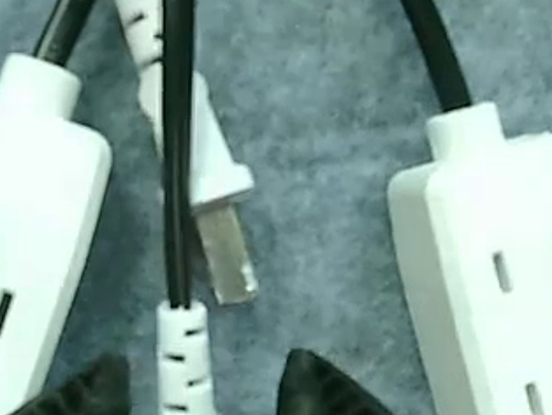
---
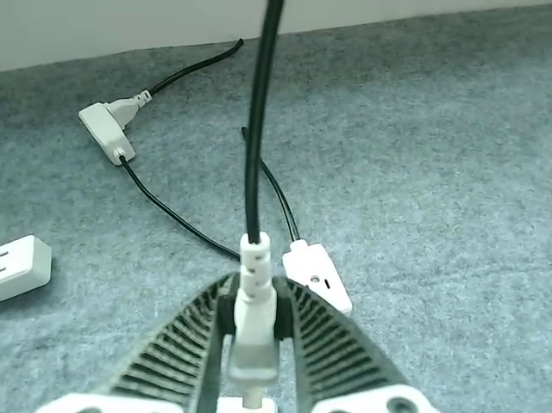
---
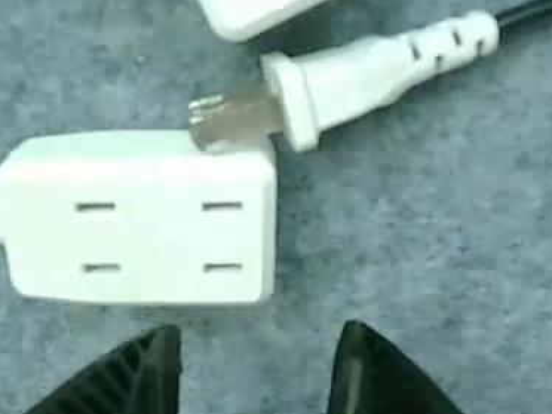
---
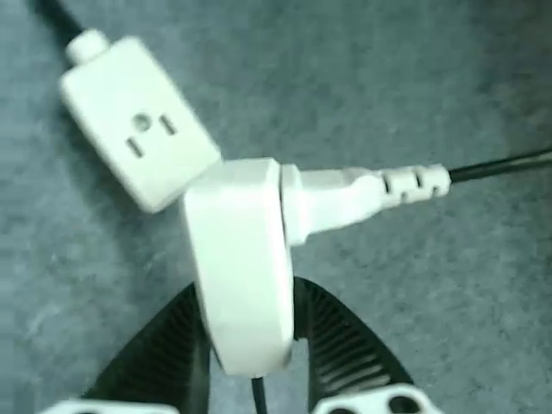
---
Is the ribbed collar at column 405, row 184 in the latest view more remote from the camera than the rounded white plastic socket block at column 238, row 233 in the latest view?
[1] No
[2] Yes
2
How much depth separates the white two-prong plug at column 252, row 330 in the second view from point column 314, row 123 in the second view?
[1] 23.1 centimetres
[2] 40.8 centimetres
1
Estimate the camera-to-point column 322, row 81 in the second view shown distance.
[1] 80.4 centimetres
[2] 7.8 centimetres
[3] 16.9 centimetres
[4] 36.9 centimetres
4
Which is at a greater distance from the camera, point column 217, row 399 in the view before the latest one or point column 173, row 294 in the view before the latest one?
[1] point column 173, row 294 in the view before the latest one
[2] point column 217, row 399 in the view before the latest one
2
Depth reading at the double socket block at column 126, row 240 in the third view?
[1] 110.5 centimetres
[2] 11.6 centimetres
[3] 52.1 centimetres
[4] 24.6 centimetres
2
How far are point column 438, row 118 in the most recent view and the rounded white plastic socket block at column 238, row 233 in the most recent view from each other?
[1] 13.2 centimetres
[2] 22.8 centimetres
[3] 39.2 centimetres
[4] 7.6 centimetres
1
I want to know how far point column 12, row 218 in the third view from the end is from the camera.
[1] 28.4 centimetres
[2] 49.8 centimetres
1
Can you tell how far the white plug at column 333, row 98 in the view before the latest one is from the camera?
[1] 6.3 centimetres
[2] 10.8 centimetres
2
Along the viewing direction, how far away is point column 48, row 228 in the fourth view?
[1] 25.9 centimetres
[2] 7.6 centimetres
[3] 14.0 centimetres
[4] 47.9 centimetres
3
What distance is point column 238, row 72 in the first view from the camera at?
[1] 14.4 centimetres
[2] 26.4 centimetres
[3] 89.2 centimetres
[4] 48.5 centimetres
1
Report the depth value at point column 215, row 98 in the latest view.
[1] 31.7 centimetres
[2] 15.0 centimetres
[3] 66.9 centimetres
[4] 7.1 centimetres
2
